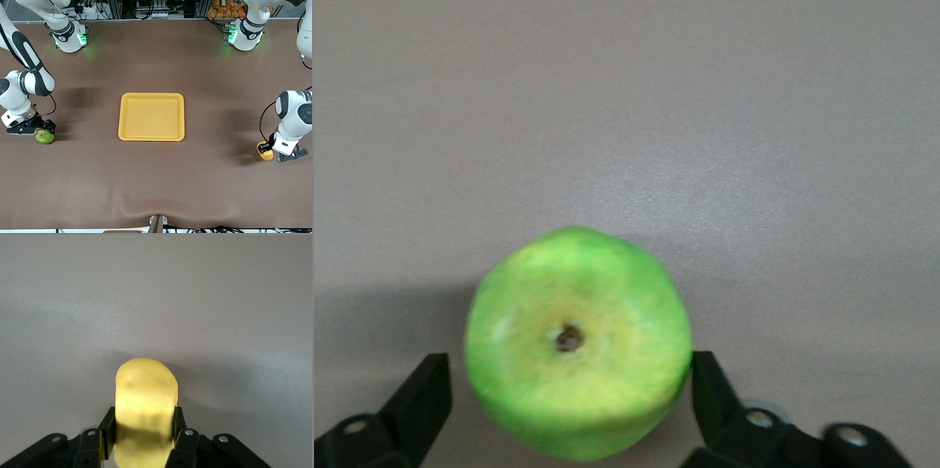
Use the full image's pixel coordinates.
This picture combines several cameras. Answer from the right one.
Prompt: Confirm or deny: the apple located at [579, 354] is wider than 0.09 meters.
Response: No.

